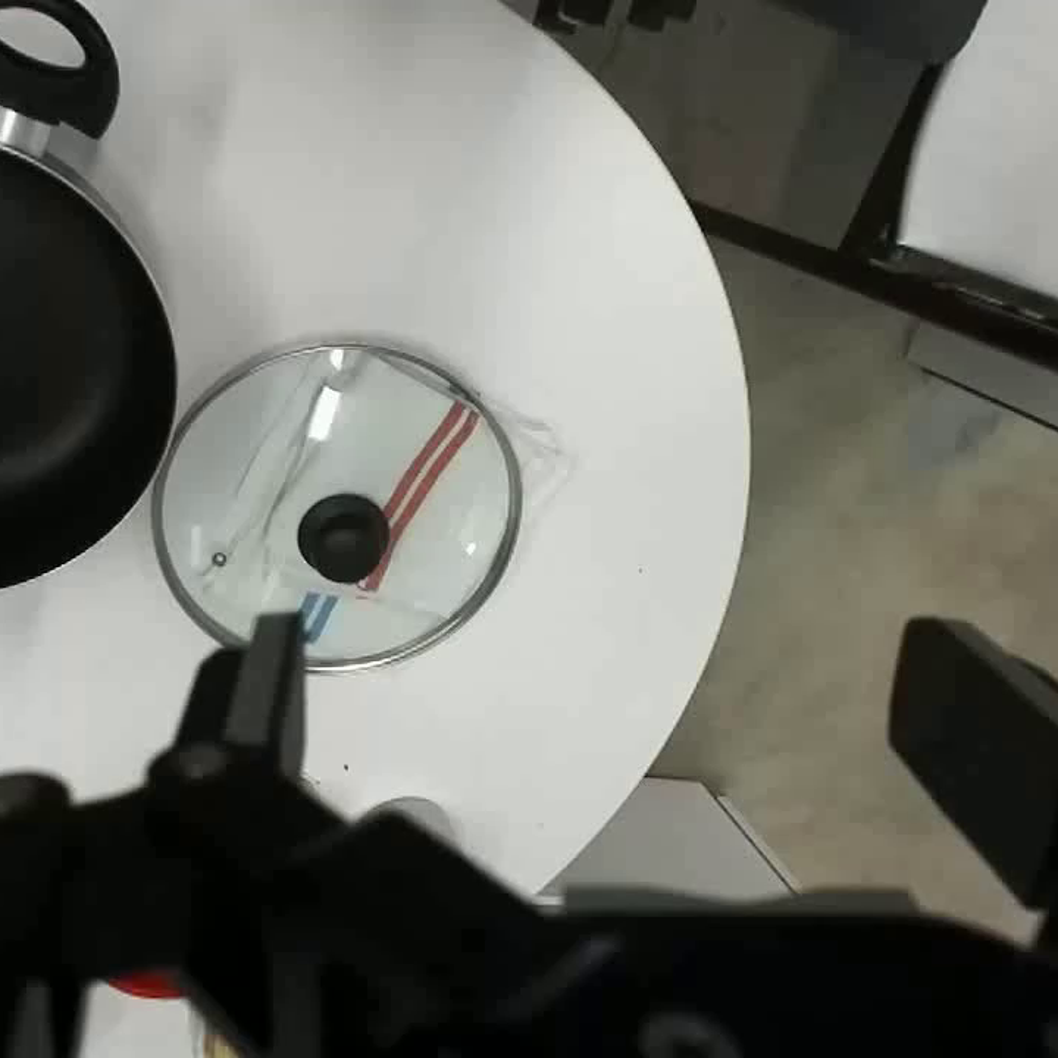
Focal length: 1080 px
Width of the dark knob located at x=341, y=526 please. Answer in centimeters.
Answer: About 6.2 cm.
